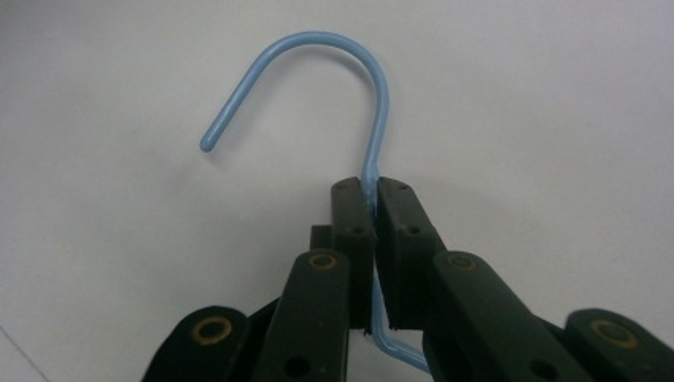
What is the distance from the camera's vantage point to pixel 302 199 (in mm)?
117

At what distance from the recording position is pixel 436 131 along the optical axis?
0.120 metres

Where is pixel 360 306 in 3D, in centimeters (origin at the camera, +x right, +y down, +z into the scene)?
(0.5, 2.4, 7.3)

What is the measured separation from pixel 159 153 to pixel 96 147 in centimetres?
2.3

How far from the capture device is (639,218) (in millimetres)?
115

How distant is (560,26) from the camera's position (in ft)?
0.411

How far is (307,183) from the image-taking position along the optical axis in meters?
0.118

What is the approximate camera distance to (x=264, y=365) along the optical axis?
0.044 m

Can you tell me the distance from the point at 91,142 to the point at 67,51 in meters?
0.036

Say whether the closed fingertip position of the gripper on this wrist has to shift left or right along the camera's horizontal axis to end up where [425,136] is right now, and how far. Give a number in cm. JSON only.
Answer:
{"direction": "right", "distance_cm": 2.2}

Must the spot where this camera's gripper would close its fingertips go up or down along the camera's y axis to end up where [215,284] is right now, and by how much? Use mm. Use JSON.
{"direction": "down", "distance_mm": 24}

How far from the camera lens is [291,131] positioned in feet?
0.394

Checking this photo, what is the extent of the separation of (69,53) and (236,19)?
62 mm

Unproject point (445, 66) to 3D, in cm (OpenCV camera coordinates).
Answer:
(3.9, -4.4, 12.3)

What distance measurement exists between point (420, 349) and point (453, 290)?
0.052m

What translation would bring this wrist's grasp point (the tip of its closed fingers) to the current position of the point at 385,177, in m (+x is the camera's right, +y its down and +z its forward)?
(0.007, -0.011, 0.002)

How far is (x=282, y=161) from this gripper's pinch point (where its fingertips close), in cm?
3.3

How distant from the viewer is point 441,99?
0.122m

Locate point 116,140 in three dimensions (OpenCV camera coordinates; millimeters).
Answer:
(-77, -17, 120)

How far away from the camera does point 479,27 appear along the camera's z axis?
125 mm

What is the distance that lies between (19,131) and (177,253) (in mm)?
72
